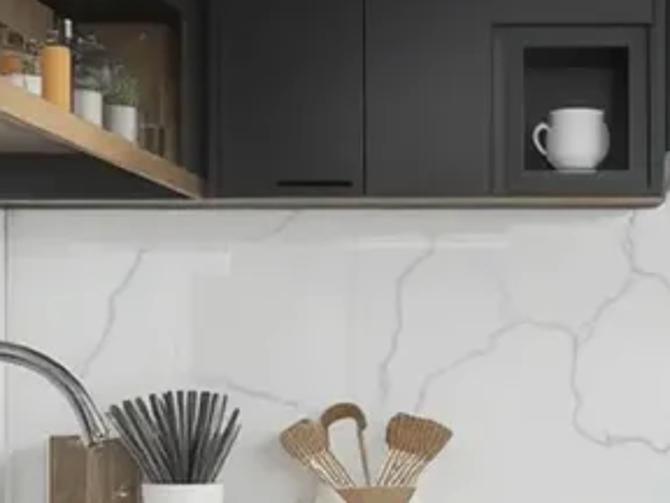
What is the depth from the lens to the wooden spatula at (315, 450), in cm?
321.9
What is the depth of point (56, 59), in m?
2.404
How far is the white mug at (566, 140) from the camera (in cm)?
310.0
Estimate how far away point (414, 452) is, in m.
3.236
